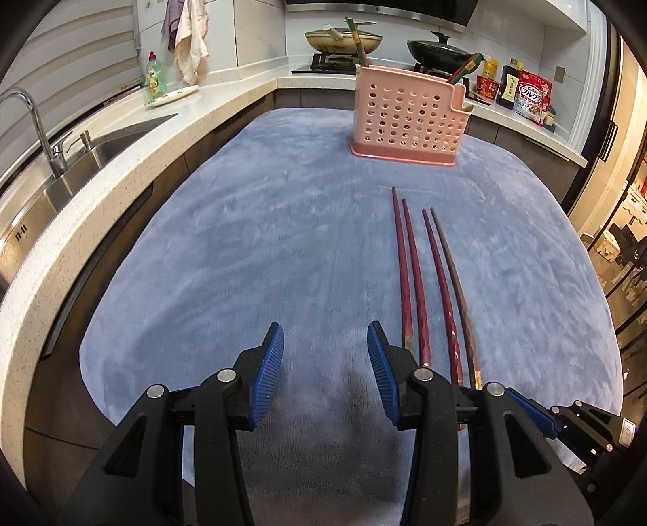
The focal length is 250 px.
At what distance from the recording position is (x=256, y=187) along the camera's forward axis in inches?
11.73

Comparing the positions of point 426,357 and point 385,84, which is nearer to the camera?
point 426,357

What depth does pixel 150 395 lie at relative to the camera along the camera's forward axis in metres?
0.060

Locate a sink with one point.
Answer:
(93,158)

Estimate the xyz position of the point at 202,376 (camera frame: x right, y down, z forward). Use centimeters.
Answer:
(-9.0, 8.4, 15.4)

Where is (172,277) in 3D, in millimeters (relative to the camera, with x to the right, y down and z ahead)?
(-146, 15, 207)

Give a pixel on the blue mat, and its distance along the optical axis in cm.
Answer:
(263, 243), 23.8 cm

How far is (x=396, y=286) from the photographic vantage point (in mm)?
211

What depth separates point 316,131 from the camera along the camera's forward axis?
1.392ft

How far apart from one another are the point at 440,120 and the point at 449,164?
3.51 inches

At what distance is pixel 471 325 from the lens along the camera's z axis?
0.187m

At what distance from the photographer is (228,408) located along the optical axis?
0.065 metres

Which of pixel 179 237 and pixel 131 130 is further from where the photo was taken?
pixel 131 130

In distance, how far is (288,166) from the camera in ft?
1.095

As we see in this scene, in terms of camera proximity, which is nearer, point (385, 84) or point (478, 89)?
point (385, 84)

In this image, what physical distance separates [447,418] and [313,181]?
0.978ft

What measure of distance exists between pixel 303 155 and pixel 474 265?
0.926 feet

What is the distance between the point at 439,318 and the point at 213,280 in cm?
20.1

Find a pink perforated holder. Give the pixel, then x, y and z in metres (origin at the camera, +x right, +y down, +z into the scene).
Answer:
(409, 117), at (0.125, -0.213, 0.307)

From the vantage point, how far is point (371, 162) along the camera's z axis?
35.1 centimetres

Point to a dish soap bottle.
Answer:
(156, 79)

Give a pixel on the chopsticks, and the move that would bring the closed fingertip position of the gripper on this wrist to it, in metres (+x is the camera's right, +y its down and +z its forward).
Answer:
[404, 263], offset (0.076, -0.034, 0.096)
